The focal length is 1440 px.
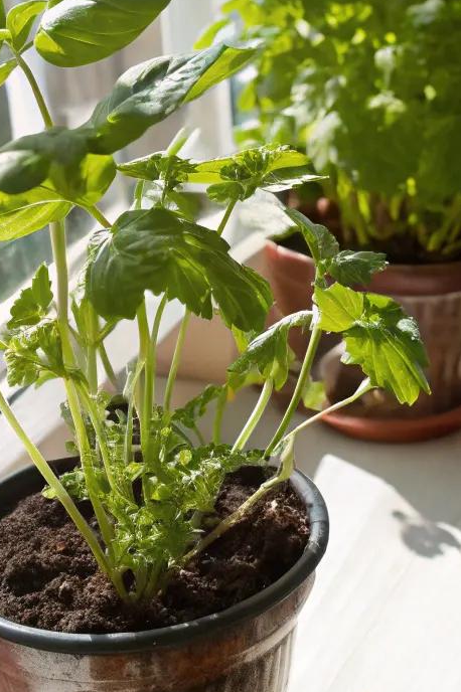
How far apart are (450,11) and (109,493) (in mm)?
433

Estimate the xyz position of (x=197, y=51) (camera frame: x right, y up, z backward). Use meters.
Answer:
(-0.01, 0.12, -0.57)

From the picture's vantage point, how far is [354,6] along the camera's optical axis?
0.96 meters

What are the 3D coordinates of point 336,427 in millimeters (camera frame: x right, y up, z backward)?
(76, -58, -1039)

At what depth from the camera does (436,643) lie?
0.84 meters

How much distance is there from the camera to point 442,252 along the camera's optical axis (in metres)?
1.01

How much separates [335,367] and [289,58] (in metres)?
0.22

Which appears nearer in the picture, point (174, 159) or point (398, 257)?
point (174, 159)

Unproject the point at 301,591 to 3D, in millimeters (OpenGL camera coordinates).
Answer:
(32, -108, -651)

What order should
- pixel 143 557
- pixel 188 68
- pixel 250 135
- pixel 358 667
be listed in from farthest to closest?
pixel 250 135 > pixel 358 667 > pixel 143 557 > pixel 188 68

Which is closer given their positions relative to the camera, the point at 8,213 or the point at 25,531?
the point at 8,213

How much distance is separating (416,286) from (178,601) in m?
0.38

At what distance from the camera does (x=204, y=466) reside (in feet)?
2.15

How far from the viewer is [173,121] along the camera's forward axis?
1184 mm

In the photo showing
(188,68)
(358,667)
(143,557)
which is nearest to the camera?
(188,68)

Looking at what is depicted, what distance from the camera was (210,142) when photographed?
121 cm

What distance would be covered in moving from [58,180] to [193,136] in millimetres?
153

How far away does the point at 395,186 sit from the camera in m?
0.92

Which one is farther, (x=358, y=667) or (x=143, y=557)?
(x=358, y=667)

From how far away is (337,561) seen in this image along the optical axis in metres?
0.91

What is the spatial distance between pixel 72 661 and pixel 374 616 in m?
0.29

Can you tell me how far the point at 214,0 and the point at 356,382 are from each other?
1.16 ft

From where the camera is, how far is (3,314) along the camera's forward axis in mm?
968
